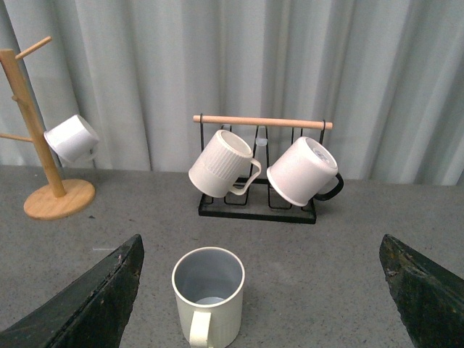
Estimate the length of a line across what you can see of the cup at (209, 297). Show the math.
Actual size ≈ 7.2 cm
Edge pixels: (175, 297), (242, 297)
Size in pixels = 242 − 175 = 67 px
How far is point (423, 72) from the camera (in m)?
0.581
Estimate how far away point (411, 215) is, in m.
0.569
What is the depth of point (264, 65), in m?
0.570
